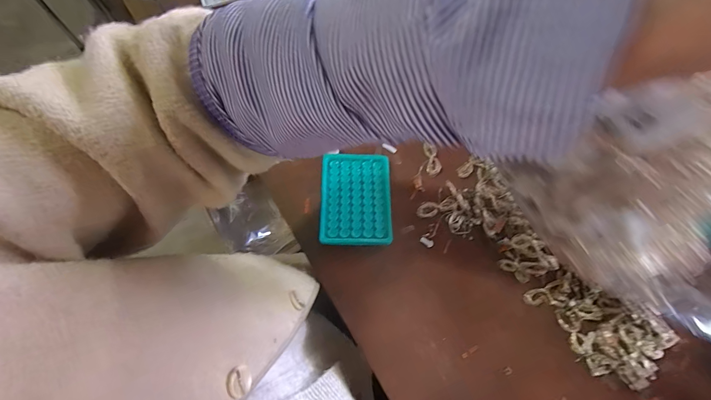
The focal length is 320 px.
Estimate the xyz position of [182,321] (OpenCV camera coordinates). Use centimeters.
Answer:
(-12.0, 8.4, 21.9)

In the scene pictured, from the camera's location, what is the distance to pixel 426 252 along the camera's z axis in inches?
16.93

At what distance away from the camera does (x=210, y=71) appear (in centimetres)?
17.8

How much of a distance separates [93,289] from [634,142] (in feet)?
0.916

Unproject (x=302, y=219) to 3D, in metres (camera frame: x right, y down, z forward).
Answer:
(-0.076, 0.027, 0.448)

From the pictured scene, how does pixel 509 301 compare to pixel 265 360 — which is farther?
pixel 509 301

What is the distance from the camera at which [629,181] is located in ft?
0.486

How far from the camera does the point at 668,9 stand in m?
0.074

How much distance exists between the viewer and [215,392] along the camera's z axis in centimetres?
22.3

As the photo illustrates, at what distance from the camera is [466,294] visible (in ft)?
1.334

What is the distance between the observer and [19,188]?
15.2 cm

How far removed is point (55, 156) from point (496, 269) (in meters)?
0.442

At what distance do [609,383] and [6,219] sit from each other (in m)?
0.551

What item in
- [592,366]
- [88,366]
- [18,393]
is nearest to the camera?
[18,393]

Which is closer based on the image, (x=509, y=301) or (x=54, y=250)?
(x=54, y=250)

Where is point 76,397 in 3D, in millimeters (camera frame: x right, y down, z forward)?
(-141, 100, 159)

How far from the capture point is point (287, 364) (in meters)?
0.352

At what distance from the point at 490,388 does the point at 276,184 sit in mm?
387

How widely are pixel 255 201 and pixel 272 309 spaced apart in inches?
30.76

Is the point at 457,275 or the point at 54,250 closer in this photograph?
the point at 54,250

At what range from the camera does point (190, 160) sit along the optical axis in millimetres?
201

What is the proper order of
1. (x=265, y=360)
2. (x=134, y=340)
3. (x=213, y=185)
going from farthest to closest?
(x=265, y=360), (x=213, y=185), (x=134, y=340)

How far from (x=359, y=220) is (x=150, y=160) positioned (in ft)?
0.937
